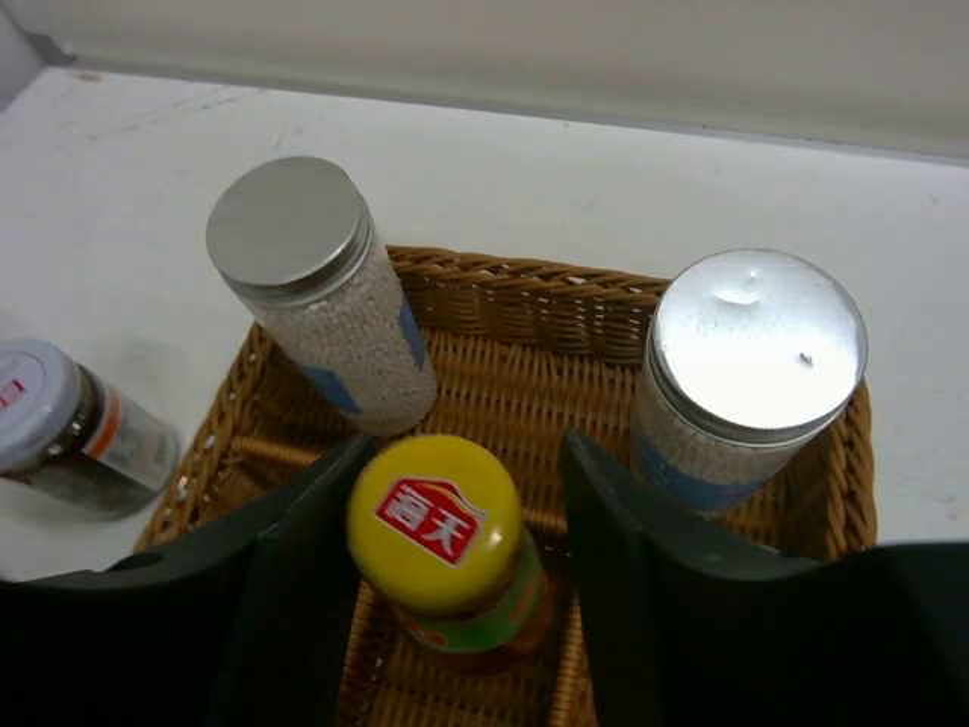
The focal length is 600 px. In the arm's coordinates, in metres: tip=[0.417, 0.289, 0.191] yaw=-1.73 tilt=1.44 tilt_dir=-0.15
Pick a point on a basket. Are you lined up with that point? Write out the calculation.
Basket: at (533, 341)
Spot straight below the gripper: (517, 592)
Offset right in the image ≈ 0.016 m
Offset up in the image ≈ 0.132 m
Image right, in the arm's axes = (cos(yaw), sin(yaw)) = (cos(-1.73), sin(-1.73)) = (-0.159, -0.987)
Image up, in the arm's axes = (-sin(yaw), cos(yaw)) = (0.987, -0.159)
Move = offset right × image right + offset up × image up = 0.016 × (-0.159, -0.987) + 0.132 × (0.987, -0.159) = (0.128, -0.037) m
Goal = tip + move = (0.417, 0.289) + (0.128, -0.037) = (0.545, 0.252) m
Length of the move = √(0.128² + (-0.037)²) = 0.133 m
Lined up (within 0.02 m)? 0.133 ≥ 0.02, so no
